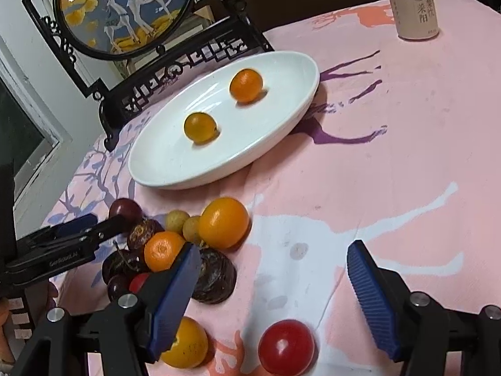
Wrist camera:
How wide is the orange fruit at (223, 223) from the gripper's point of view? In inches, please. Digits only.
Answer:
1.5
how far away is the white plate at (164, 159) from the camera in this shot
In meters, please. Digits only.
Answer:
0.332
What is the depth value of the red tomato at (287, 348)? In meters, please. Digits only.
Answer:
0.114
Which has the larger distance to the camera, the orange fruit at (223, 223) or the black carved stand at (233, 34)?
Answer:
black carved stand
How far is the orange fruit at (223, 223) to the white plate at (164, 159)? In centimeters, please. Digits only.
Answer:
18.7
